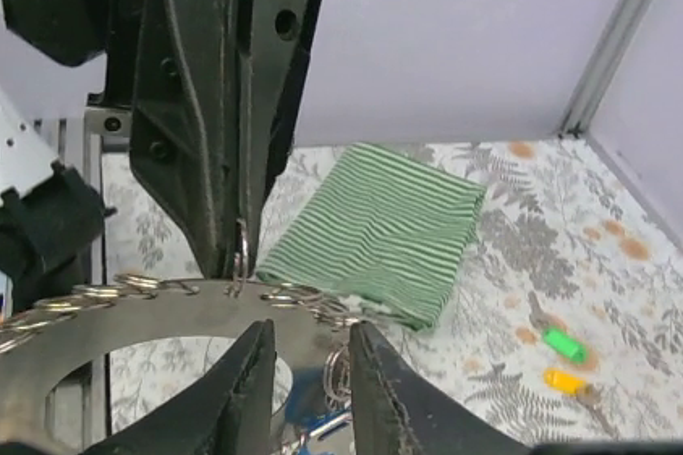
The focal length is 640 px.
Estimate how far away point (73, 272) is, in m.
0.57
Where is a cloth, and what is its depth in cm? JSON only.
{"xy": [381, 235], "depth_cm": 73.0}
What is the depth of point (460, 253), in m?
0.72
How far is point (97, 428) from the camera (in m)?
0.53
